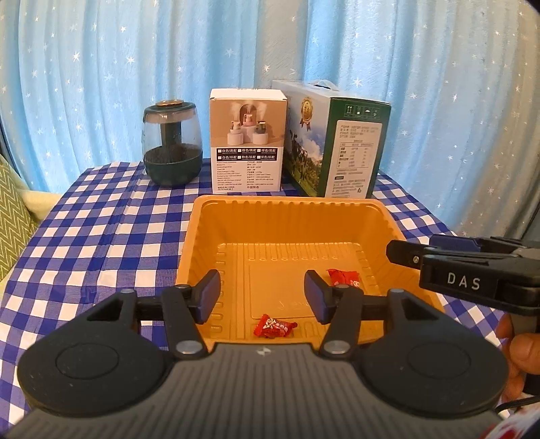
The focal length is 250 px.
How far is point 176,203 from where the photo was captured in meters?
0.441

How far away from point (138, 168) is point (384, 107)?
54.8cm

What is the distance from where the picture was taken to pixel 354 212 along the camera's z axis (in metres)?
0.351

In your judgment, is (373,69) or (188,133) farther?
(373,69)

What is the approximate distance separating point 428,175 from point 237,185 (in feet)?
2.278

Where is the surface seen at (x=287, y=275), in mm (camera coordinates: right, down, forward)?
(31, 80, 317)

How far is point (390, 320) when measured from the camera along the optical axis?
71 mm

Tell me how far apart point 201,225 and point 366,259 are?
0.779 feet

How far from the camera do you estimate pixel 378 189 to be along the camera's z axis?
0.527 m

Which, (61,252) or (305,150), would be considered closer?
(61,252)

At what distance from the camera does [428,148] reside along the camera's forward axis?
69.3 centimetres

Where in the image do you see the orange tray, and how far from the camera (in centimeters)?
[290, 216], 34.6 centimeters

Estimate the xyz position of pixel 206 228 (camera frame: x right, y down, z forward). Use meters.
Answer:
(-0.072, 0.019, 0.313)

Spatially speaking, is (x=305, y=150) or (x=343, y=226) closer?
(x=343, y=226)

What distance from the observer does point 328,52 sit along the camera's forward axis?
0.597m

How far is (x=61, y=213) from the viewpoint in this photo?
38.6 cm

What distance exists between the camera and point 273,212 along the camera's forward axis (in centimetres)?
34.1

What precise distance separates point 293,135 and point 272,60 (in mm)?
225
